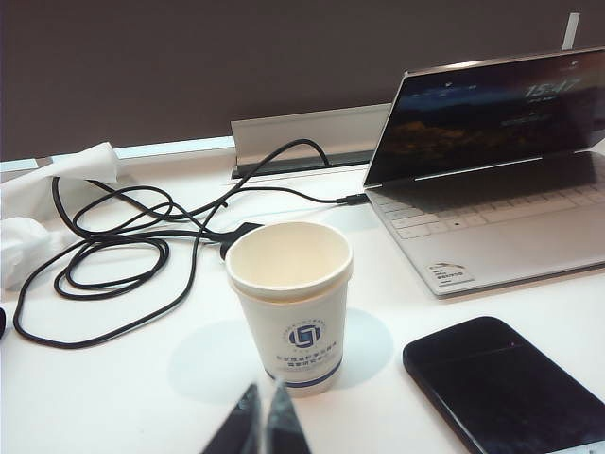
### Reading the photo as a north-up map, which of the phone or the white paper cup would you reach first when walking in from its southern edge?
A: the white paper cup
B: the phone
B

### If I nudge the phone closer to the white paper cup, which way does it travel in the photo, left or right?
A: right
B: left
B

### After a horizontal flip of the picture, which one should I tell a viewer is the leftmost, the white paper cup or the phone?
A: the phone
B: the white paper cup
A

